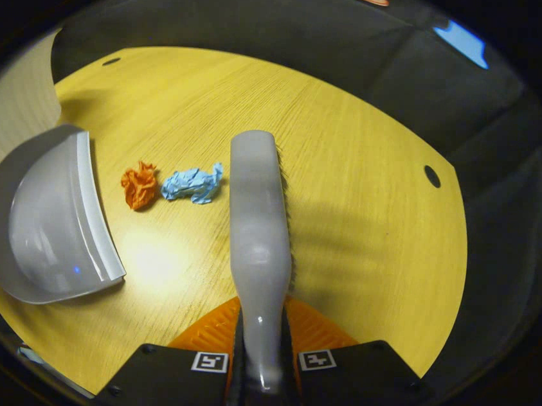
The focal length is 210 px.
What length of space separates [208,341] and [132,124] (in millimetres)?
255

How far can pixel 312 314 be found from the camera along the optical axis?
10.3 centimetres

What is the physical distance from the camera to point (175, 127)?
20.4cm

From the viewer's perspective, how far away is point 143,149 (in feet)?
0.60

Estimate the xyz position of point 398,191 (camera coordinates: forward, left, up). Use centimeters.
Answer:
(23.7, -16.3, 2.1)

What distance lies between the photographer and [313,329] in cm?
8.7

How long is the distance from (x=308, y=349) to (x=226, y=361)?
3.6cm

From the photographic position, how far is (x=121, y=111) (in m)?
0.20

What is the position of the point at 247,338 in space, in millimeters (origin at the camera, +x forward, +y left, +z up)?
(81, 10, -73)

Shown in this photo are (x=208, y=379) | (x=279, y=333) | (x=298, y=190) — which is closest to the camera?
(x=208, y=379)

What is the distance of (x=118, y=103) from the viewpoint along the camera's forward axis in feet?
0.69

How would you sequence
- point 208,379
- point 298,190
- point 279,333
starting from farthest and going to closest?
1. point 298,190
2. point 279,333
3. point 208,379

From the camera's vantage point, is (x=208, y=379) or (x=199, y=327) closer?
(x=208, y=379)

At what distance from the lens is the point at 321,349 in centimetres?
6.9

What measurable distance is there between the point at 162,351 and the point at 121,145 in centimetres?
22.2

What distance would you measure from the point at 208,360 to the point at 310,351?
0.134 feet

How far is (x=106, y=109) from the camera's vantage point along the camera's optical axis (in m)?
0.20

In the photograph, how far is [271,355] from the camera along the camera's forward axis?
75 millimetres

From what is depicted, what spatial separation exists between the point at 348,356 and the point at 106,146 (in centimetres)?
28.3

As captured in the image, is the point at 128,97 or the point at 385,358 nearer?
the point at 385,358

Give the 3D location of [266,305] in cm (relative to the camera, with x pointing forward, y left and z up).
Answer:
(9.1, 0.1, -5.6)

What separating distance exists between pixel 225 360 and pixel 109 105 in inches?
13.69

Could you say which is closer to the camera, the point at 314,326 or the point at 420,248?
the point at 314,326
